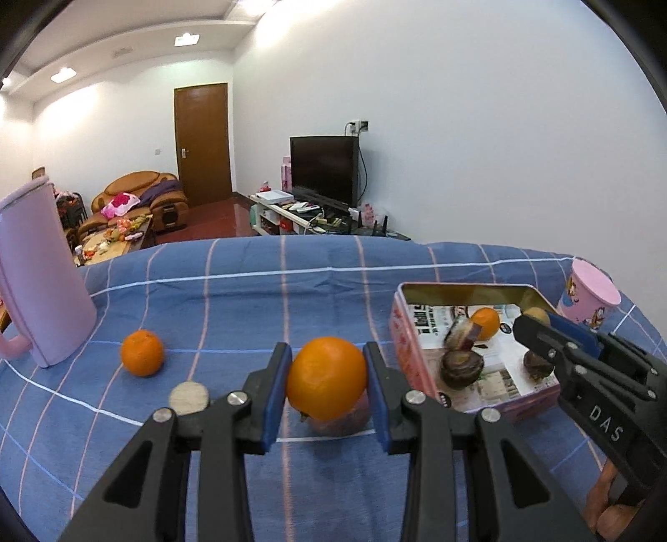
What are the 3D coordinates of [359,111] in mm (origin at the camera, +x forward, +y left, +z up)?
(1350, -218, 1114)

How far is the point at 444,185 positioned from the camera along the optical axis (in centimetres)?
109.0

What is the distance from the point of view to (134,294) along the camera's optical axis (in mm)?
264

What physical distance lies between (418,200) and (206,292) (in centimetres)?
125.4

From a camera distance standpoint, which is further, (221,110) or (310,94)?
(221,110)

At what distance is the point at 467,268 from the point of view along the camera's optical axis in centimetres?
28.6

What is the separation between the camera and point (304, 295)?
0.884 ft

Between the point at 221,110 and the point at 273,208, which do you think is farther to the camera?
the point at 221,110

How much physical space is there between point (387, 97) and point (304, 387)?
1.573 m

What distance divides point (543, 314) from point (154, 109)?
4.446 m

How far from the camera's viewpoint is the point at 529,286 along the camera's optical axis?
0.820 feet

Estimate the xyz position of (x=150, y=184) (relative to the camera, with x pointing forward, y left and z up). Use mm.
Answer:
(2668, 2385, 1374)

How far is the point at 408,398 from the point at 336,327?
18.2 centimetres

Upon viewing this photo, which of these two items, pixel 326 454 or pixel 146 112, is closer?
pixel 326 454

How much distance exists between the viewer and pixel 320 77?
59.07 inches

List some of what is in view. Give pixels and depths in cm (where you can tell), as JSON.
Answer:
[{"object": "pink rectangular tin box", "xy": [411, 355], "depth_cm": 18.9}, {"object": "round orange fruit", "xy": [326, 378], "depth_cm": 9.7}, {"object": "worktop", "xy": [250, 300], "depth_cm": 26.6}, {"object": "tall pink kettle", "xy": [40, 284]}]

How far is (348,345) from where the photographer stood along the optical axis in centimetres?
11.1

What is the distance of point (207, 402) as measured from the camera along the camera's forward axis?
15.4 cm
